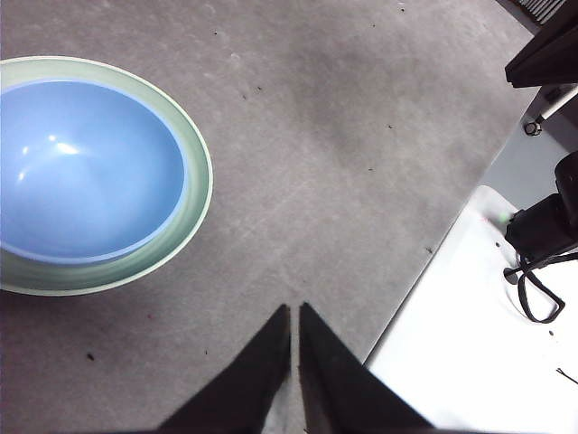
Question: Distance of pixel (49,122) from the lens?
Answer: 11.7 in.

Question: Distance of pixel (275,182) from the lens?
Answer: 15.4 in.

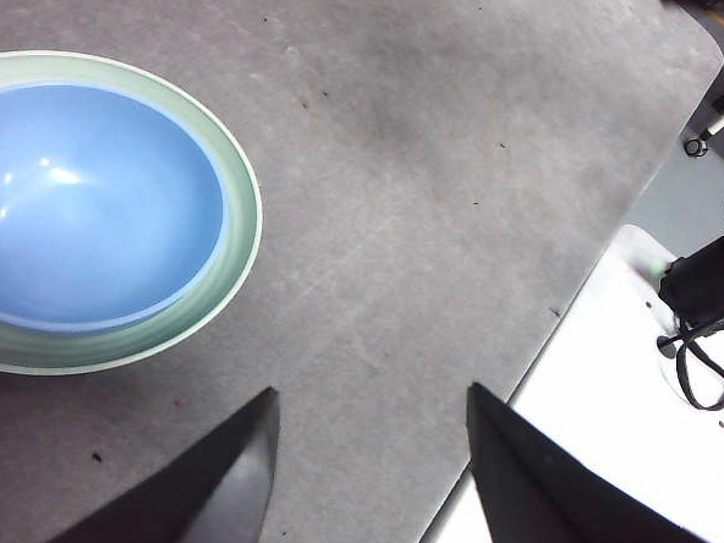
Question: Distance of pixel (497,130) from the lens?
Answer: 19.8 in.

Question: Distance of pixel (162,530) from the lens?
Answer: 2.8 in.

